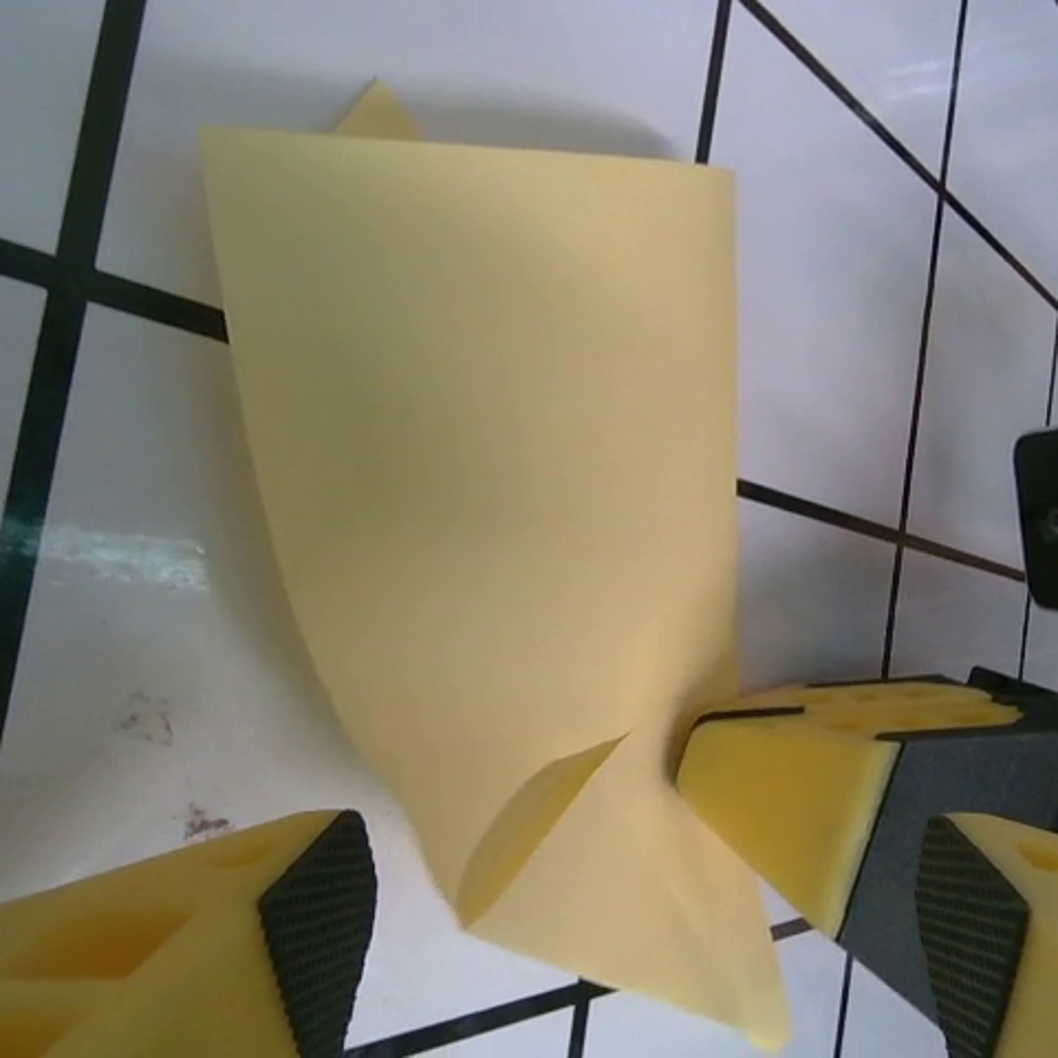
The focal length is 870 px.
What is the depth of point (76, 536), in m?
0.100
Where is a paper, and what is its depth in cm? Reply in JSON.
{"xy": [483, 336], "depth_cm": 13.0}
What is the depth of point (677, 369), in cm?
16.5
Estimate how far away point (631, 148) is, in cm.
15.9
